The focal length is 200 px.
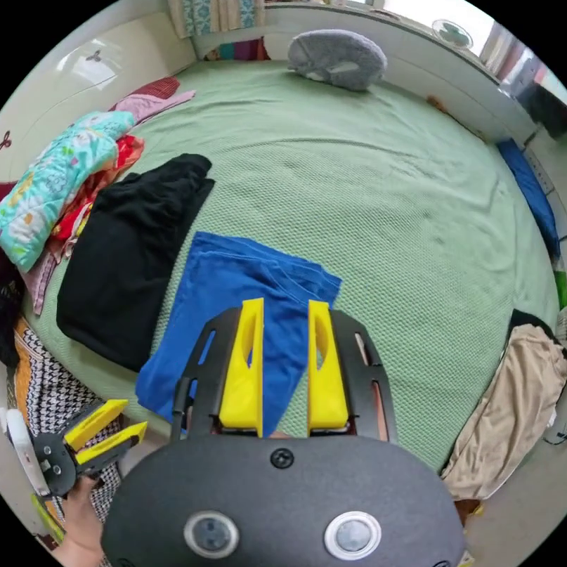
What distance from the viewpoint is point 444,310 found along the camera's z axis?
267 millimetres

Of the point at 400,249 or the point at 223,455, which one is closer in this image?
the point at 223,455

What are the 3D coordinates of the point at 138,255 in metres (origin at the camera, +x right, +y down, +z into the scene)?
(-0.225, -0.050, 0.258)

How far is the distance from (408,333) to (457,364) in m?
0.124

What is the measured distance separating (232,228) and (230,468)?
1.058ft

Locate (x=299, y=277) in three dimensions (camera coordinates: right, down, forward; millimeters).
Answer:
(24, -10, 291)

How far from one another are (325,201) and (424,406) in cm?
38.4

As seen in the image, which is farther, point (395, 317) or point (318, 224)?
point (318, 224)

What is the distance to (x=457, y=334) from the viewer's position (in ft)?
0.829

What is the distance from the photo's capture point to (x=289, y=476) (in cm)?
3.5

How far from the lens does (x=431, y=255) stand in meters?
0.302

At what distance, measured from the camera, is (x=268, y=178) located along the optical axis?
13.76 inches

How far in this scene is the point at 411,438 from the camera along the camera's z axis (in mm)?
206

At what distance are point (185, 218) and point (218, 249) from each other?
7.8 centimetres

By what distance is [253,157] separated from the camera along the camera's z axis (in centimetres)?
37.1

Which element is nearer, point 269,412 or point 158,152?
point 269,412

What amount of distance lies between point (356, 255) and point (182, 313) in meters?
0.286

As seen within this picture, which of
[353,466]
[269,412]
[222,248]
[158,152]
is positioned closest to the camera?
[353,466]

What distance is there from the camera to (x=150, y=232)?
0.259 m

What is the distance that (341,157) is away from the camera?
0.378 metres

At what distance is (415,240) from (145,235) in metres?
0.461

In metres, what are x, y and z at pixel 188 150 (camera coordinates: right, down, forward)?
(-0.234, -0.337, 0.401)

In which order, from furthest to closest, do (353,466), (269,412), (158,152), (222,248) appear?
(158,152) > (222,248) > (269,412) > (353,466)
